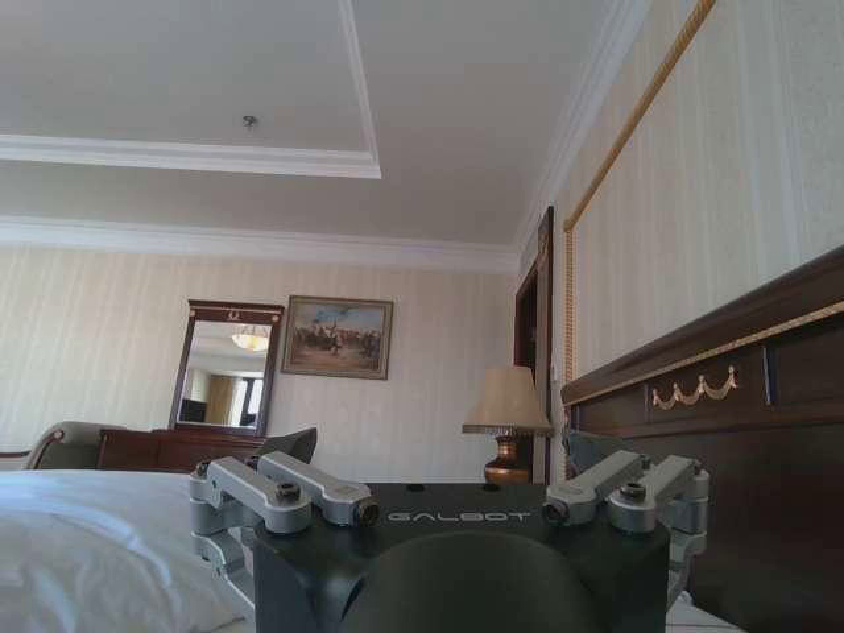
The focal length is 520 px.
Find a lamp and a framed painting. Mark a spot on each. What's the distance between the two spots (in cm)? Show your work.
Lamp: pixel (508, 416), depth ~ 232.9 cm
Framed painting: pixel (335, 338), depth ~ 388.1 cm
Offset in the image plane ~ 106.0 cm
Depth offset = 388.1 - 232.9 = 155.2 cm
Distance = sqrt(offset in the image plane**2 + depth offset**2) = sqrt(106.0**2 + 155.2**2) = 187.9 cm
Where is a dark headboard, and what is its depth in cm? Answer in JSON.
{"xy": [740, 421], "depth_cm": 87.9}
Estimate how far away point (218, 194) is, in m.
3.504
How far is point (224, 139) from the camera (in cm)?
306.1
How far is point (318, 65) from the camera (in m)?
2.415
